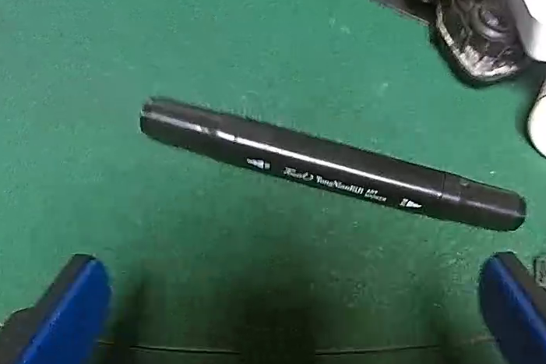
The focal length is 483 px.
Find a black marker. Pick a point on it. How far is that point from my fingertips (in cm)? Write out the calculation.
Where the fingertips would meet: at (291, 248), depth ≈ 13.1 cm
Black marker: at (332, 173), depth ≈ 16.1 cm
Ahead = object depth − fingertip depth = 16.1 − 13.1 = 3.0 cm
Right of the fingertips ≈ 1.4 cm
Down from the fingertips ≈ -1.7 cm
Straight-line distance = √(ahead² + right² + down²) = √(3.0² + 1.4² + (-1.7)²) = 3.7 cm
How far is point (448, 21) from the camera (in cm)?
20.6
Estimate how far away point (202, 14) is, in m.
0.211
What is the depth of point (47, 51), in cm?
18.7
